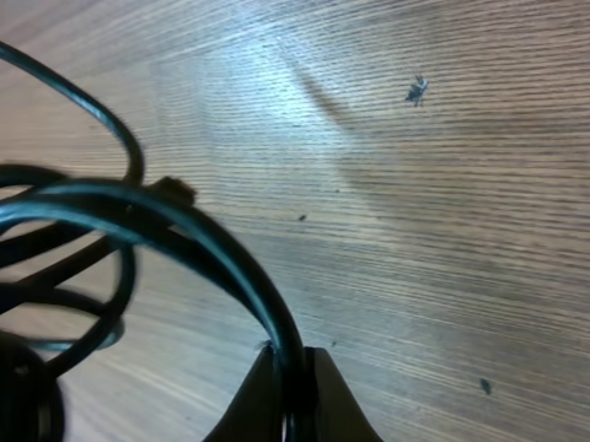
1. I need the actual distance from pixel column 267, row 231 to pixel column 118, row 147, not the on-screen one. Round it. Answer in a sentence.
In the real scene, pixel column 267, row 231 and pixel column 118, row 147 are separated by 5 inches, point to point.
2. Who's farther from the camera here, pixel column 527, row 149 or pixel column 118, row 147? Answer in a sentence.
Ranking pixel column 527, row 149 and pixel column 118, row 147 by depth, the farther comes out as pixel column 118, row 147.
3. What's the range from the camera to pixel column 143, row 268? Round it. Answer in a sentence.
Seen from the camera, pixel column 143, row 268 lies at a depth of 12 inches.
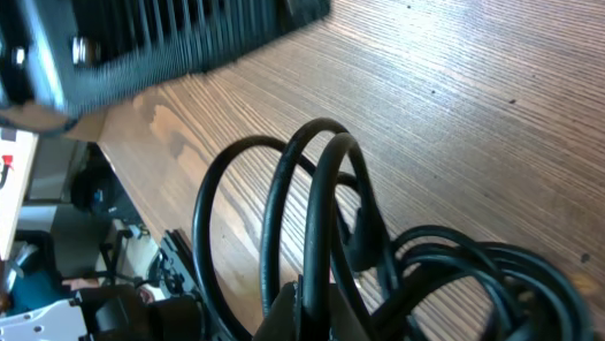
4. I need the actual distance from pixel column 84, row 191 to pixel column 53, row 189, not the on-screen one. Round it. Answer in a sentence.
In the real scene, pixel column 84, row 191 and pixel column 53, row 189 are separated by 9 inches, point to point.
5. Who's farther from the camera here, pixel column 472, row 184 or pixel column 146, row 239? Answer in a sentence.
Ranking pixel column 472, row 184 and pixel column 146, row 239 by depth, the farther comes out as pixel column 146, row 239.
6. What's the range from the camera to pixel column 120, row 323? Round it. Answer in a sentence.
Seen from the camera, pixel column 120, row 323 lies at a depth of 15 inches.
